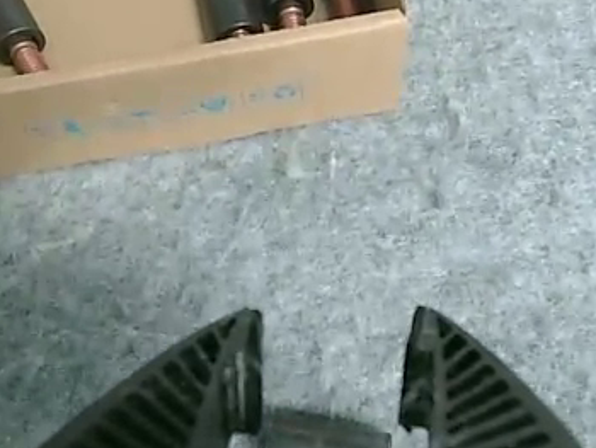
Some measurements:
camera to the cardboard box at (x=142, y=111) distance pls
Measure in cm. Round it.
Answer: Depth: 24 cm.
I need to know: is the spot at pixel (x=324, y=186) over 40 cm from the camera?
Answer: Nope
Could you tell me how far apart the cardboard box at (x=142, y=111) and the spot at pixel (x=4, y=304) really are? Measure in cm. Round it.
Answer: Just about 8 cm.
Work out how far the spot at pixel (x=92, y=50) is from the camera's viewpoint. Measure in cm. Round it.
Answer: About 28 cm from the camera.
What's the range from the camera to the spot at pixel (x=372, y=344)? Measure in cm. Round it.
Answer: It's about 23 cm away.
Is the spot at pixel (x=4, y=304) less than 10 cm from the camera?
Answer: Nope
